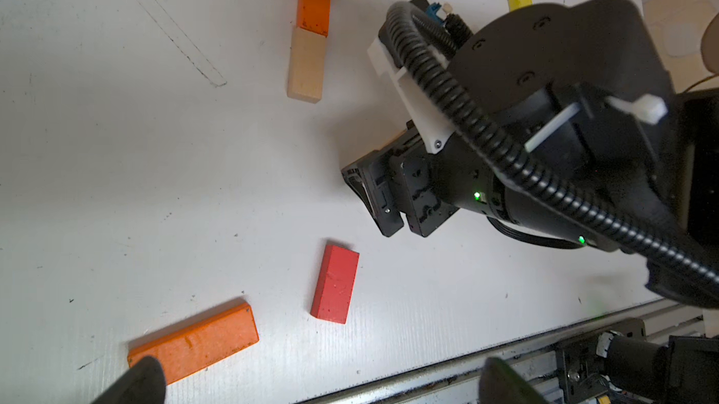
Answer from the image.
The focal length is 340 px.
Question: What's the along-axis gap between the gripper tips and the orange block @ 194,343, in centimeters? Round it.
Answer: Around 11cm.

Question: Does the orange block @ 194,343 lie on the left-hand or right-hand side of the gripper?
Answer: Left.

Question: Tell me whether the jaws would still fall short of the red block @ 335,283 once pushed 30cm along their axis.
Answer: No.

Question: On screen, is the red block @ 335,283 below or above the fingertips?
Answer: Above.

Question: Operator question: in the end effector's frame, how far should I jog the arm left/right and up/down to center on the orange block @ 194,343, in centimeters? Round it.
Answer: 9cm left and 12cm down.

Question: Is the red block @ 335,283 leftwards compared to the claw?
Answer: No.

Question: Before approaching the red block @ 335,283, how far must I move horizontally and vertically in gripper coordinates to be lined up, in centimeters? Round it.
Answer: 1cm right and 12cm down.

